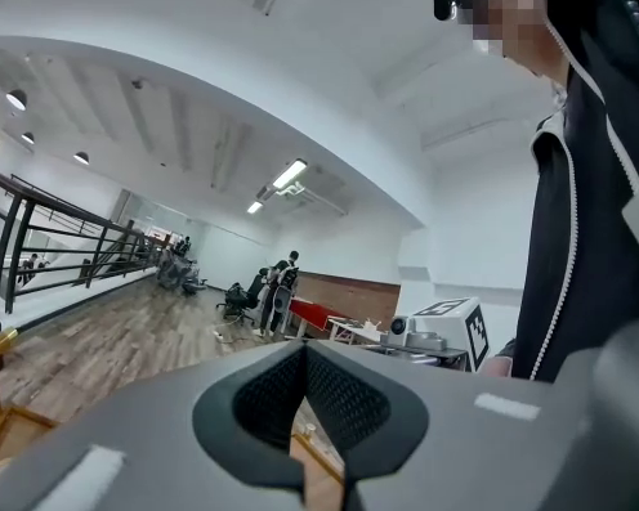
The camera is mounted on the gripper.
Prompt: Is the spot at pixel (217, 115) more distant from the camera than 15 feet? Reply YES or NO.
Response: NO.

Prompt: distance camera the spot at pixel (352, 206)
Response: 13 feet.

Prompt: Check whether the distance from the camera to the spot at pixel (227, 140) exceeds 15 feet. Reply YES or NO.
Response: NO.

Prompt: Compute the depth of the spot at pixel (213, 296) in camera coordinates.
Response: 15 feet.

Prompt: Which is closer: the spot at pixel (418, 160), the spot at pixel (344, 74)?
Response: The spot at pixel (344, 74).

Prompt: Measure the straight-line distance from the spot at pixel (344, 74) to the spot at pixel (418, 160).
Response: 4 feet.

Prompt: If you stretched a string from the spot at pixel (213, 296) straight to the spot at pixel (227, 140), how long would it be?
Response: 13 feet.

